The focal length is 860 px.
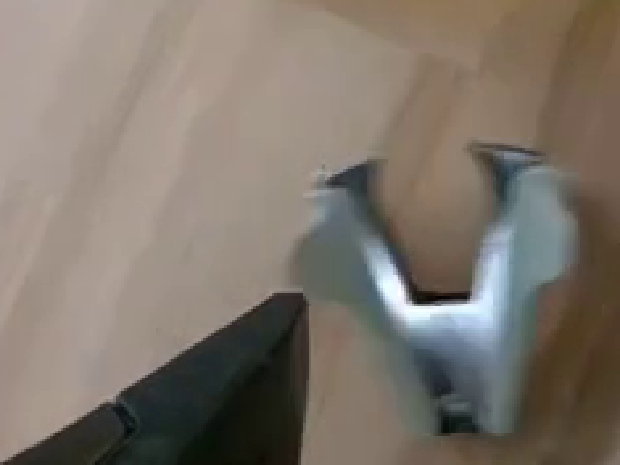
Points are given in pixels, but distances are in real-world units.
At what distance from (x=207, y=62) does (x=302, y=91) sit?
2.4 centimetres

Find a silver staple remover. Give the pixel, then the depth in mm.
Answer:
(468,339), 165 mm

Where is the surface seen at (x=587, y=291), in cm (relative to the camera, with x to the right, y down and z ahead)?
(5.7, 1.2, 17.0)

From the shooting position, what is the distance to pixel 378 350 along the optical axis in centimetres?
17.6

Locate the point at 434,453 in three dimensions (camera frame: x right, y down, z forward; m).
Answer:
(0.026, 0.046, 0.178)

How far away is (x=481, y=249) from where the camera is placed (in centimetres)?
17.7

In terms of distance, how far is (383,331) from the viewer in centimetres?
17.0

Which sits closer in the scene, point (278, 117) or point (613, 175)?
point (613, 175)

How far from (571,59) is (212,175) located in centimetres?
8.3

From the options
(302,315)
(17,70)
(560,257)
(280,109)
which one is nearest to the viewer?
(302,315)

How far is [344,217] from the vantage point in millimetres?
174

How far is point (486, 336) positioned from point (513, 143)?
41 mm

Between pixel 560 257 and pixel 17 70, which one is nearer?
pixel 560 257

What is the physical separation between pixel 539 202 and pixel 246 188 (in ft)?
0.218

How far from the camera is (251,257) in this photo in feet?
0.631

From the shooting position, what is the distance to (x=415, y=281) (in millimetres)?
179

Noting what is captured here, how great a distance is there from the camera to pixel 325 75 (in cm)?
18.9

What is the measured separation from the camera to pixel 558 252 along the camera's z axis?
160 mm
